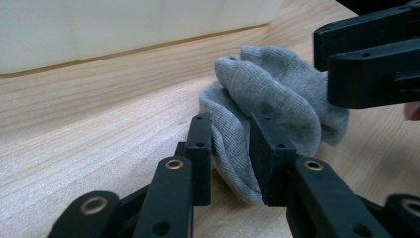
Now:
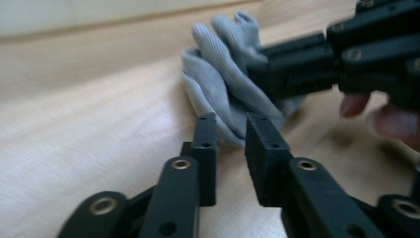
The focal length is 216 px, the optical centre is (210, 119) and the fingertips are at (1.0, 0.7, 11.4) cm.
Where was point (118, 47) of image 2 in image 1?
[119, 78]
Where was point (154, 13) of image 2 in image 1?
[157, 43]
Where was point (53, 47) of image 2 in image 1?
[53, 79]
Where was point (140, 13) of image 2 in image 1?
[143, 42]
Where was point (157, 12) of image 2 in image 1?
[161, 42]
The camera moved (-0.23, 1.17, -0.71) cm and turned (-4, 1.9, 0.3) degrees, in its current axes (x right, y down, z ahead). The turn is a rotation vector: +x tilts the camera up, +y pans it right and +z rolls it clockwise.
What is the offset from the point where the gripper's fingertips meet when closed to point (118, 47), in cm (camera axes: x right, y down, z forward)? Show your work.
Same point in image 1: (119, 78)
Lens distortion: small
Without the rotation = (119, 78) rotated by (4, -1.9, -0.3) degrees = (109, 62)
Disparity in y = 62 - 47 = 15 px
Pixels from centre = 62 - 119 = -57 px
Depth = (focal length · move down - pixels from centre · move ahead) / disparity = (216 · 1.17 - (-57) · (-0.71)) / 15 = (252.72 - 40.47) / 15 = 212.25 / 15 = 14.2 cm
Right of the camera = (x - centre x) · depth / focal length = (118 - 210) · 14.2 / 216 = -6.0 cm
Down from the camera = (y - centre y) · depth / focal length = (47 - 119) · 14.2 / 216 = -4.7 cm
Offset = (right, down, depth) - fingertips = (-6.0, -4.7, 14.2) - (1.0, 0.7, 11.4) = (-7.0, -5.4, 2.8) cm
Between the fingers? no
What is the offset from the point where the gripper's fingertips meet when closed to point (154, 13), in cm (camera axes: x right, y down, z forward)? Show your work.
Same point in image 1: (157, 43)
Lens distortion: small
Without the rotation = (157, 43) rotated by (4, -1.9, -0.3) degrees = (147, 25)
Disparity in y = 25 - 13 = 12 px
Pixels from centre = 25 - 119 = -94 px
Depth = (focal length · move down - pixels from centre · move ahead) / disparity = (216 · 1.17 - (-94) · (-0.71)) / 12 = (252.72 - 66.74) / 12 = 185.98 / 12 = 15.5 cm
Right of the camera = (x - centre x) · depth / focal length = (154 - 210) · 15.5 / 216 = -4.0 cm
Down from the camera = (y - centre y) · depth / focal length = (13 - 119) · 15.5 / 216 = -7.6 cm
Offset = (right, down, depth) - fingertips = (-4.0, -7.6, 15.5) - (1.0, 0.7, 11.4) = (-5.0, -8.3, 4.1) cm
Between the fingers? no
